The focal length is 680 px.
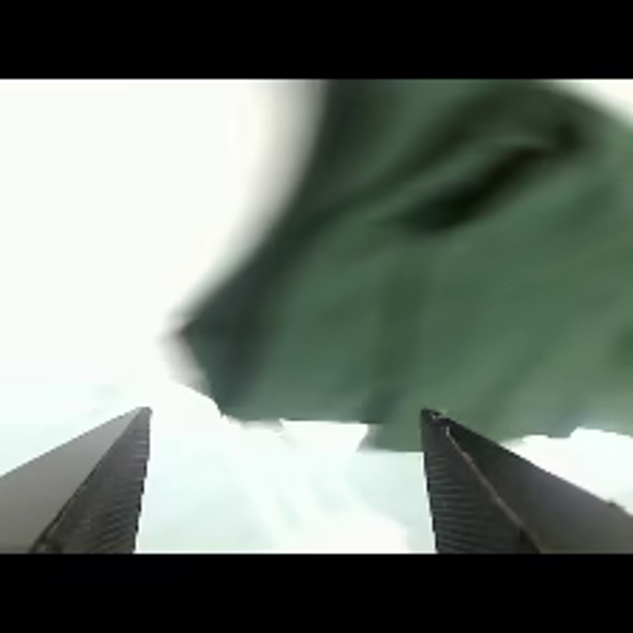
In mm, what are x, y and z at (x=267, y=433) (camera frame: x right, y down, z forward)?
(-13, 49, 316)

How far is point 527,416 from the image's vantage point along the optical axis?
407 millimetres

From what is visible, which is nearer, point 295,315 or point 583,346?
point 295,315

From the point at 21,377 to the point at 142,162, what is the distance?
8.9 cm

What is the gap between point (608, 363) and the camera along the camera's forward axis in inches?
16.30

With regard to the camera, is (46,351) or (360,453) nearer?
(46,351)

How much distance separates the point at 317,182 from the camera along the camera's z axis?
24.9 centimetres

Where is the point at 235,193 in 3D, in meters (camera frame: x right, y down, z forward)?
(-0.021, -0.047, 0.237)

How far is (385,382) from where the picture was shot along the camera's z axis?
332 mm

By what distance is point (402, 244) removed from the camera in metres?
0.284

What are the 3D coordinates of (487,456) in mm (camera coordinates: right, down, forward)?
(26, 18, 92)

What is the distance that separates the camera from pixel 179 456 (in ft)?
0.978

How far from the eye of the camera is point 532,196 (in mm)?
302

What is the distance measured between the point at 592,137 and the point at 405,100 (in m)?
0.105

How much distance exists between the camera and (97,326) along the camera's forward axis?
24.3 cm

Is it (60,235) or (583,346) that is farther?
(583,346)

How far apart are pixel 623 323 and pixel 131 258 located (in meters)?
0.296

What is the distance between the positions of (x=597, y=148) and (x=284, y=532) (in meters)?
0.246

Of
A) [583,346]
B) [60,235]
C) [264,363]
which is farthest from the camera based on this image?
[583,346]

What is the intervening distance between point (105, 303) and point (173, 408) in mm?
60

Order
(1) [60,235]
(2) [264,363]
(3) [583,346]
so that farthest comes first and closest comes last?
(3) [583,346]
(2) [264,363]
(1) [60,235]

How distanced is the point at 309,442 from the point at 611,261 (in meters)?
0.185

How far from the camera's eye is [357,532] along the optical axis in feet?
1.301
